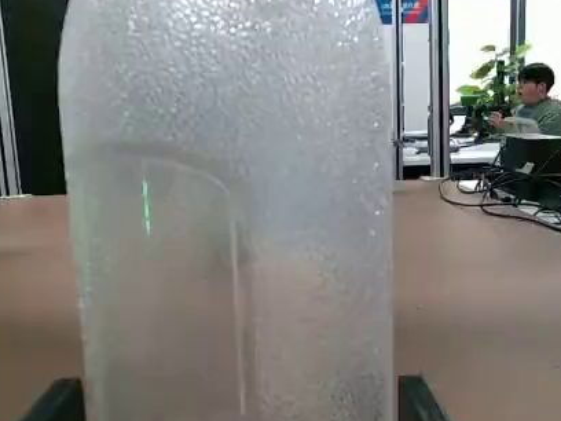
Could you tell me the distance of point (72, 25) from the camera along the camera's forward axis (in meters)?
0.118

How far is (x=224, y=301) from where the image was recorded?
0.393 ft

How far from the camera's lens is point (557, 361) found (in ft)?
1.274

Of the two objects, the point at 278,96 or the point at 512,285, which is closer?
the point at 278,96

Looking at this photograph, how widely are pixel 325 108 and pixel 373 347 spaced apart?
0.063 meters

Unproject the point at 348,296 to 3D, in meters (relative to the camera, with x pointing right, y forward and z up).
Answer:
(0.017, 0.131, -0.021)

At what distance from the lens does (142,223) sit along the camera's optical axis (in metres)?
0.116

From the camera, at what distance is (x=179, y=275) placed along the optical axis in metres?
0.118

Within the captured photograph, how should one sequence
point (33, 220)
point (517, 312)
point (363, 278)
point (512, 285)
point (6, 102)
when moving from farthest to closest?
point (6, 102), point (33, 220), point (512, 285), point (517, 312), point (363, 278)

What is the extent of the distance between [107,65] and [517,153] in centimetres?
112.8

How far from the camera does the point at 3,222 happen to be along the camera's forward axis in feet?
3.542

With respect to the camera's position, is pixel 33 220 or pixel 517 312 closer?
pixel 517 312

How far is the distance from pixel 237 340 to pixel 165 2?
75 millimetres

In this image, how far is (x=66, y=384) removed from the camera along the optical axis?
135 mm

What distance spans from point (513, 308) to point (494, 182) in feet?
2.350

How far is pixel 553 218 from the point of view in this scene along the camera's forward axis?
873 millimetres

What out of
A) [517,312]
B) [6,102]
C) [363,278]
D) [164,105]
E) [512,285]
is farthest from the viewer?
[6,102]

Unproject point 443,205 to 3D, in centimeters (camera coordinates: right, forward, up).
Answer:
(32.1, 105.3, 1.0)

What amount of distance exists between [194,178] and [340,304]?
1.85 inches

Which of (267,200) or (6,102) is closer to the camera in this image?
(267,200)

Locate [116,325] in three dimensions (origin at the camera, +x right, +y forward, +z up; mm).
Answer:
(-38, 123, -26)

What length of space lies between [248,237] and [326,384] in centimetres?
4.2

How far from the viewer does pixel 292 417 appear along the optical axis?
0.128m
